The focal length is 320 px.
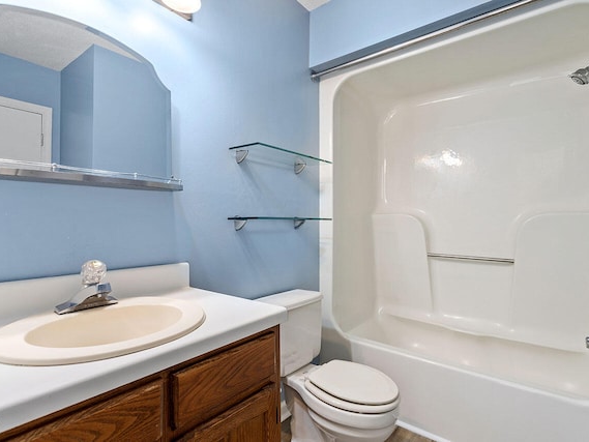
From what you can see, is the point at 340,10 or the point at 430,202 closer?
the point at 340,10

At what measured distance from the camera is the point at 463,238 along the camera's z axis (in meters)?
2.15

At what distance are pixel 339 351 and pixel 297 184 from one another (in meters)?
1.03

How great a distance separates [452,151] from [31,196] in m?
2.31

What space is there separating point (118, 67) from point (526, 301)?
235cm

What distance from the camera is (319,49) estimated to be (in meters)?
1.96

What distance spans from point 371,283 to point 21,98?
2.17 meters

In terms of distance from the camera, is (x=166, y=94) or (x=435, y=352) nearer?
(x=166, y=94)

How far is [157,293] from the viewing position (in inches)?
44.8

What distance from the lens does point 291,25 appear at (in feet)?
6.09

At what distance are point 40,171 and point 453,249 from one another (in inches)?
88.6

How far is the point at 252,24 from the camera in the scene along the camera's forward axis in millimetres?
1606

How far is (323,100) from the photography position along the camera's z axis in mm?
2048

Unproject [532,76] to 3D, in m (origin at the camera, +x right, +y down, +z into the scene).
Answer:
(1.45, -0.88, 1.93)

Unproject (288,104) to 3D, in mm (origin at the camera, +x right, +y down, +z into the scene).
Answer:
(-36, -674, 1825)

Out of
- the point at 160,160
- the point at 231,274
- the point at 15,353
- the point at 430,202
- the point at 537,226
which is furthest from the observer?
the point at 430,202

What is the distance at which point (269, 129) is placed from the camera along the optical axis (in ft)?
5.54

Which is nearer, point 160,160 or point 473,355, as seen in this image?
point 160,160

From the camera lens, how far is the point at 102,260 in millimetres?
1040

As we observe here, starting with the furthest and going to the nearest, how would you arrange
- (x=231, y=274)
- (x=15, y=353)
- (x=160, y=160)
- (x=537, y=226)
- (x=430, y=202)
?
(x=430, y=202), (x=537, y=226), (x=231, y=274), (x=160, y=160), (x=15, y=353)

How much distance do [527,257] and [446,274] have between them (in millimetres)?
479

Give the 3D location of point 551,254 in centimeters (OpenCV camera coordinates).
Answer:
(146, 19, 180)

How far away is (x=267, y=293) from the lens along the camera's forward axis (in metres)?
1.65
